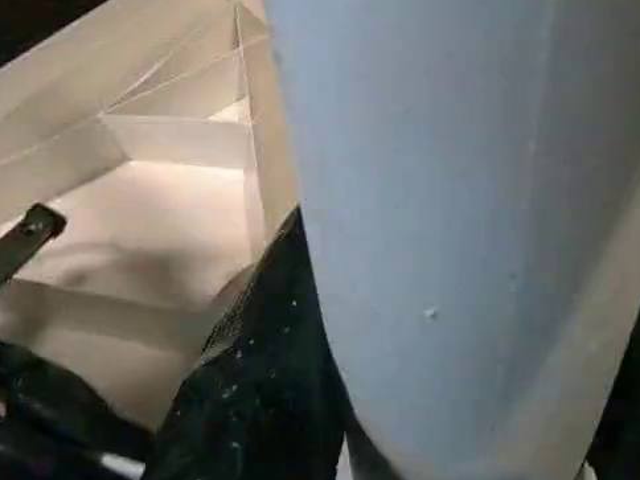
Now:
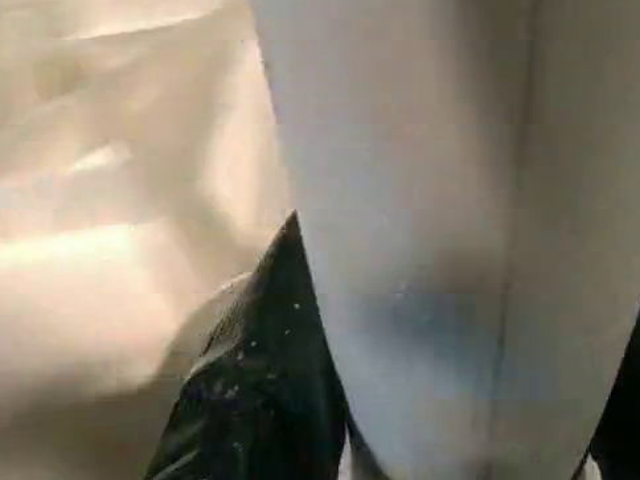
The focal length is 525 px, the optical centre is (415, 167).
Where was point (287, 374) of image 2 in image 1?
on the gripper
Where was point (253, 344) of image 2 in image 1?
on the gripper
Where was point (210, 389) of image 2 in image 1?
on the gripper
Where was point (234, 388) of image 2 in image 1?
on the gripper
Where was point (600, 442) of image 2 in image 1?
on the gripper
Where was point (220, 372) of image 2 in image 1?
on the gripper
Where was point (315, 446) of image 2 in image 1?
on the gripper
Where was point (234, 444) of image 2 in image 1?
on the gripper
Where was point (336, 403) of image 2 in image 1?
on the gripper
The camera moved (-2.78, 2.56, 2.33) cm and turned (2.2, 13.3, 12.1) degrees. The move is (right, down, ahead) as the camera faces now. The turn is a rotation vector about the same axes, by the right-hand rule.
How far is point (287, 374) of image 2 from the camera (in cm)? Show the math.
In image 1: it moves with the camera, so can't triangulate
Estimated depth ≈ 6.6 cm
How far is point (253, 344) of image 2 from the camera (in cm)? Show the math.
In image 1: it moves with the camera, so can't triangulate
Estimated depth ≈ 6.7 cm
